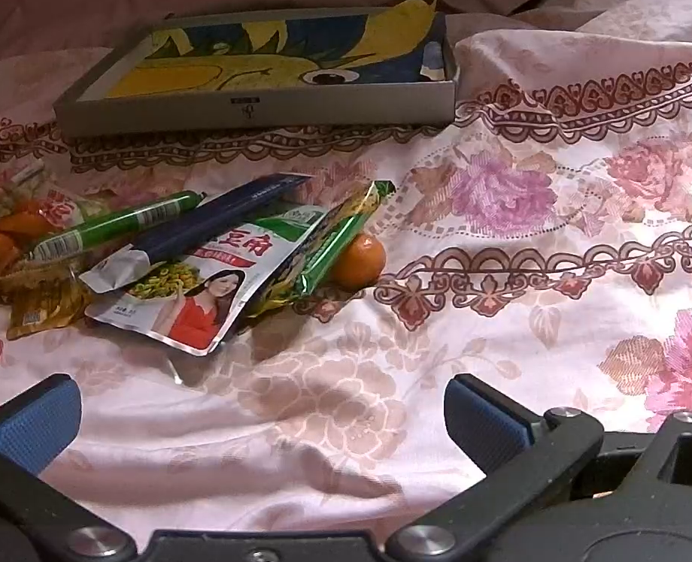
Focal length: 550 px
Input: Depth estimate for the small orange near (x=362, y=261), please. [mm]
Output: It's roughly 330 millimeters from the lens.
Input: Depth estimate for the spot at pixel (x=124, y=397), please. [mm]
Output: It's roughly 272 millimeters from the lens.
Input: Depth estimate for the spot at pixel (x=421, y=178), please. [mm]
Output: It's roughly 395 millimeters from the lens.
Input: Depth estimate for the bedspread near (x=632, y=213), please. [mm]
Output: It's roughly 350 millimeters from the lens.
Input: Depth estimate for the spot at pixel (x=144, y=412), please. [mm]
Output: It's roughly 264 millimeters from the lens.
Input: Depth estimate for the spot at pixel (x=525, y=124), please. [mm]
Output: It's roughly 426 millimeters from the lens.
